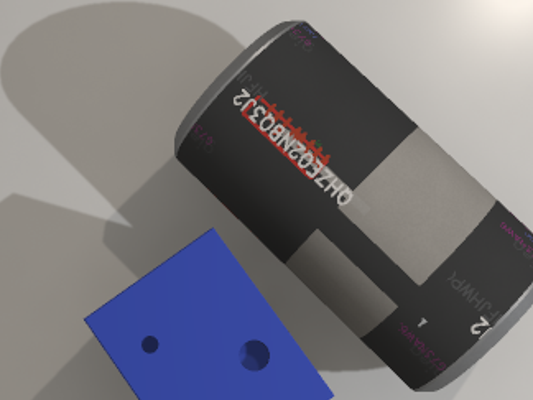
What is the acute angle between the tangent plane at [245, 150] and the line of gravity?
54°
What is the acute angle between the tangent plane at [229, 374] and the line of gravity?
90°
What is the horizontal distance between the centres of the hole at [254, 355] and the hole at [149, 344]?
33 millimeters
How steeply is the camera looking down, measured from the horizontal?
80°
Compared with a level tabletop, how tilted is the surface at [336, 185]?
14°
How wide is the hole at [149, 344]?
5 millimeters
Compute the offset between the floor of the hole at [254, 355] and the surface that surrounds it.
6 millimeters
